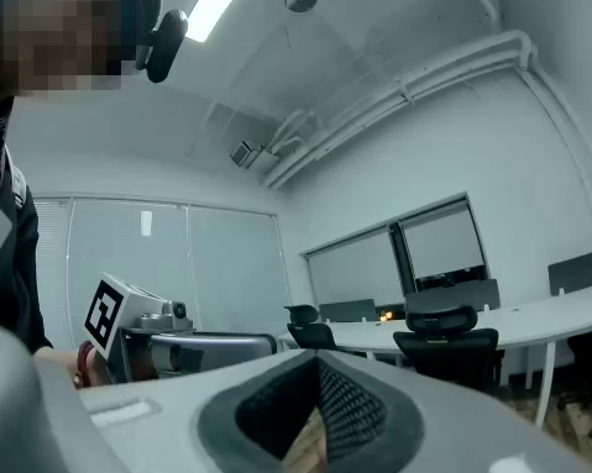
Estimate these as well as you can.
the chair @ (x=448, y=343) range from camera - 0.58 m
true distance point (x=223, y=136) to the chair @ (x=448, y=343) - 3.24 m
Distance (point (x=208, y=324), point (x=383, y=159)) - 2.58 m
camera-to-point (x=383, y=159) distance - 1.89 m
point (x=208, y=324) distance to camera - 1.72 m
